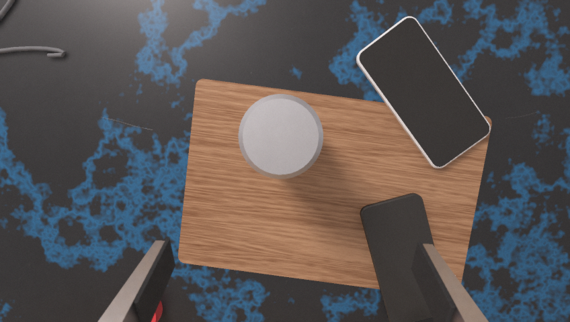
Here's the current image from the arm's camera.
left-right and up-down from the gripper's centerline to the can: Left by 9 millimetres; up by 7 millimetres
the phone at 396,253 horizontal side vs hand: Right
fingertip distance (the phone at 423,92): 281 millimetres
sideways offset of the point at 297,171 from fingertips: Right by 4 millimetres
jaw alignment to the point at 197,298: Left by 112 millimetres; down by 224 millimetres
